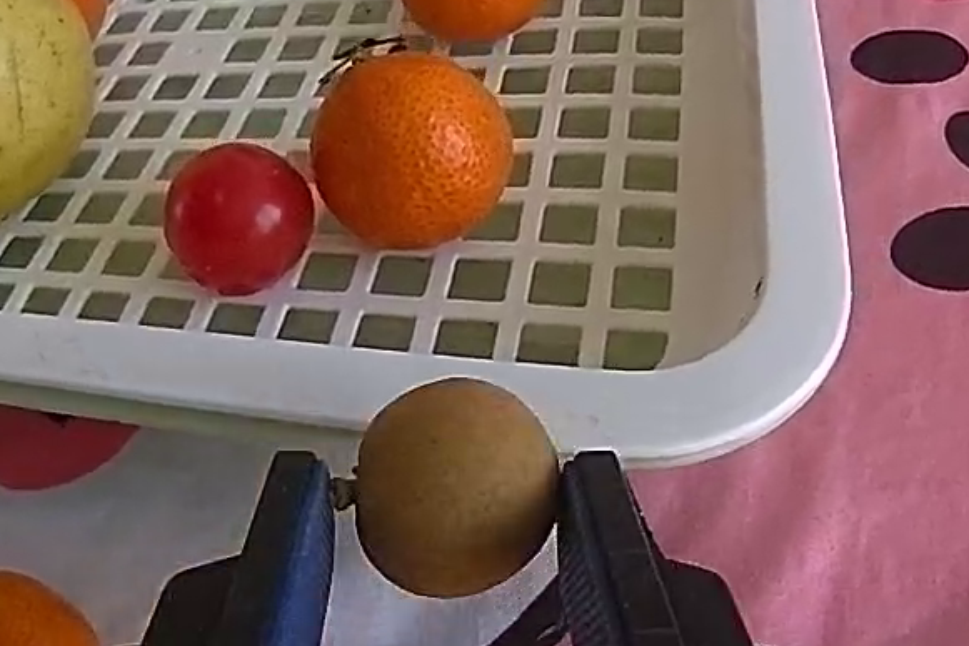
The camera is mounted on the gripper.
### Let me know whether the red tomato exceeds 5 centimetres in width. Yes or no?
No.

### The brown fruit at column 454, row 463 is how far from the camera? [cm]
11 centimetres.

